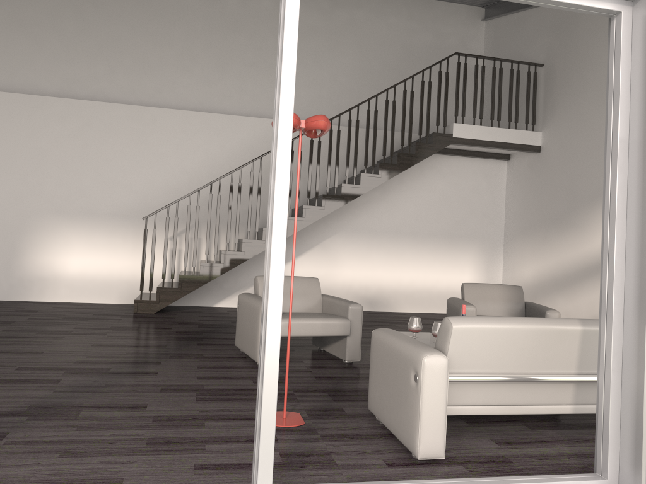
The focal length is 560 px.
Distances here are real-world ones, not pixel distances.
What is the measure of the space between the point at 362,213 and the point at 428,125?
1.79 m

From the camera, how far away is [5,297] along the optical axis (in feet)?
26.2

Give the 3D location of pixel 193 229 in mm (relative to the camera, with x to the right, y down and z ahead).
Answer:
(-1992, 143, 8591)

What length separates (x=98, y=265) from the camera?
27.2 ft

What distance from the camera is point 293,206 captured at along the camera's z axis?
8.93 metres

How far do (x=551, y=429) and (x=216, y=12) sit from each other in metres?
8.69

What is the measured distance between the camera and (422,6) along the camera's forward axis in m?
10.6

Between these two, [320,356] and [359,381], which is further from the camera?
[320,356]

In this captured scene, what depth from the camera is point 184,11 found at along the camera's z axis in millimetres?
9652

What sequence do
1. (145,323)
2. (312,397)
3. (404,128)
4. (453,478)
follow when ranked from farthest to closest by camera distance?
1. (404,128)
2. (145,323)
3. (312,397)
4. (453,478)

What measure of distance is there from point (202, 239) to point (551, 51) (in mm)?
6145

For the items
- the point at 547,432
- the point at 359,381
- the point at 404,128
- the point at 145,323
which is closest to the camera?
the point at 547,432

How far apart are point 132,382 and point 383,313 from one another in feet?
18.2

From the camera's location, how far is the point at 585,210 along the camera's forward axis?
25.2 ft

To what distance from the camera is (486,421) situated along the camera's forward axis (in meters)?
3.45

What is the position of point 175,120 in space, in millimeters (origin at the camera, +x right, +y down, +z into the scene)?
(-2262, -1532, 8584)

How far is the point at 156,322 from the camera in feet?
22.1

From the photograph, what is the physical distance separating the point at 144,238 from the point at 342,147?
3.48 metres

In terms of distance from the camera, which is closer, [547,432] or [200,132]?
[547,432]

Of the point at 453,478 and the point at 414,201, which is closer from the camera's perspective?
the point at 453,478

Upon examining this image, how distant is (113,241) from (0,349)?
3680 millimetres

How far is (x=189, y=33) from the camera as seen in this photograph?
380 inches

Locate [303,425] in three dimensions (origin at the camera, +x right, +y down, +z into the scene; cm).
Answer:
(-11, 117, 320)
